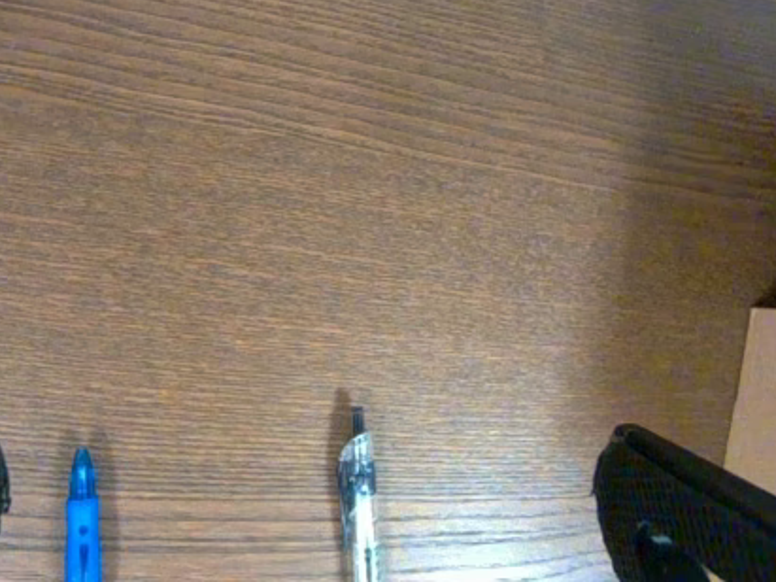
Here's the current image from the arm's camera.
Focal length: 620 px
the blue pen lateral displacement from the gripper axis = Left: 8.0 cm
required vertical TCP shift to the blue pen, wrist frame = Down: 10.3 cm
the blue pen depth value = 21.4 cm
